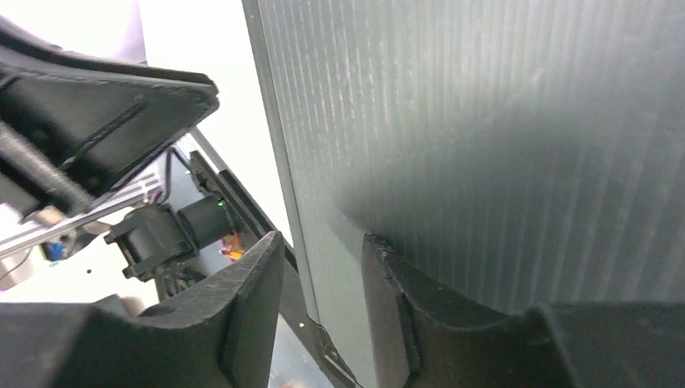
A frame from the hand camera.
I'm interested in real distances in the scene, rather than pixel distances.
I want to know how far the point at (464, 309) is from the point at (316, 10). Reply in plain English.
The distance of the point at (464, 309) from the point at (316, 10) is about 10.1 centimetres.
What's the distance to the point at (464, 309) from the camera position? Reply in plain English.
The range from the camera to the point at (464, 309) is 7.4 centimetres.
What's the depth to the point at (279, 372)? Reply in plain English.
From the lens, the point at (279, 372) is about 65.8 centimetres away.
